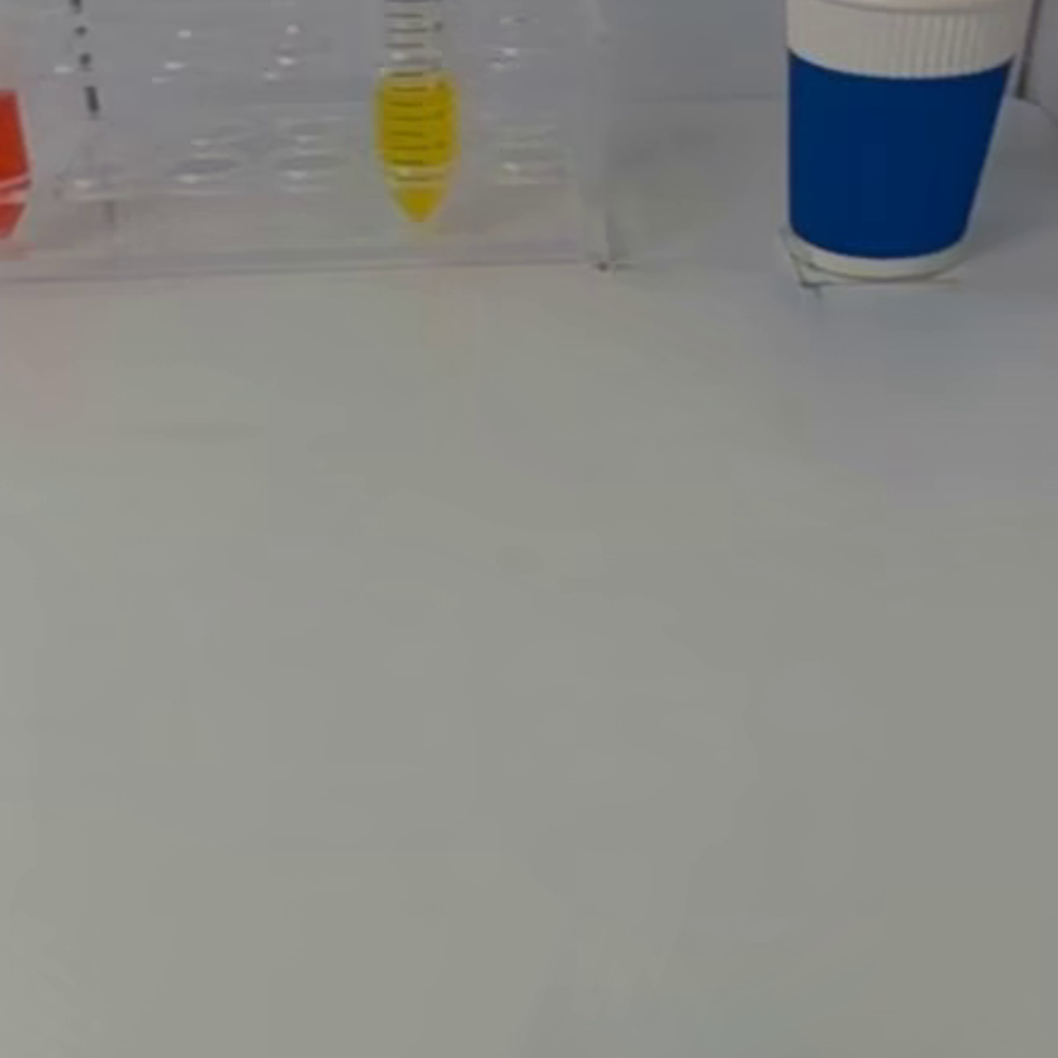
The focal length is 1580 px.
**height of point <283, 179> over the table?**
Its height is 0.025 metres.

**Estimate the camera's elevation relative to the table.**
The camera is at 0.212 metres.

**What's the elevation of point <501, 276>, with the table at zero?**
It's 0.000 metres up.

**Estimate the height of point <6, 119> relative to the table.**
Its height is 0.051 metres.

